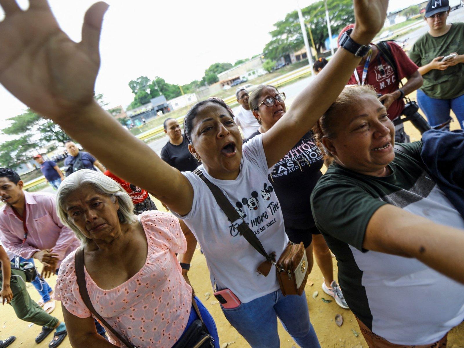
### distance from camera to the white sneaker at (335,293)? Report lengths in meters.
About 1.793 meters.

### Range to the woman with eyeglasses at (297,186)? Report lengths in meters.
About 1.525 meters.

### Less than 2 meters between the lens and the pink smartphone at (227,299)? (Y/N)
Y.

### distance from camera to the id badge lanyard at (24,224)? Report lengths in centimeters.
About 181.0 centimeters.

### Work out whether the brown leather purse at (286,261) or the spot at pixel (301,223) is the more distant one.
The spot at pixel (301,223).

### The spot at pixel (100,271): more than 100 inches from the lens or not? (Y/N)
N.

